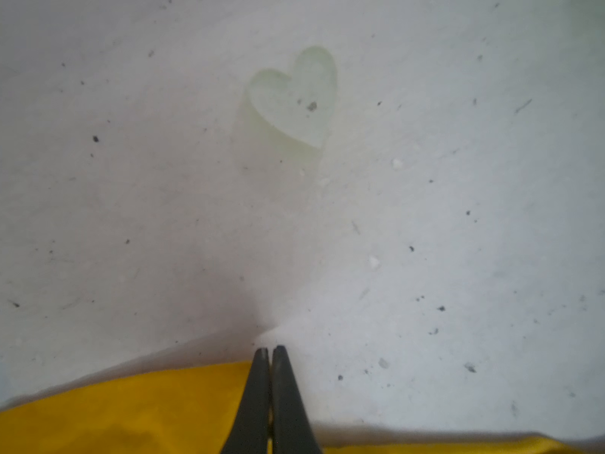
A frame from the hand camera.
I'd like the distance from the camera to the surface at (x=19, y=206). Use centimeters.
8.5

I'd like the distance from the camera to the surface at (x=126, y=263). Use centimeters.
9.4

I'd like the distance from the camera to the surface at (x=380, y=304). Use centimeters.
11.3

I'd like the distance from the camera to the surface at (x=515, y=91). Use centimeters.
10.7

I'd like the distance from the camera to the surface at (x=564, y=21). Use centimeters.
10.6

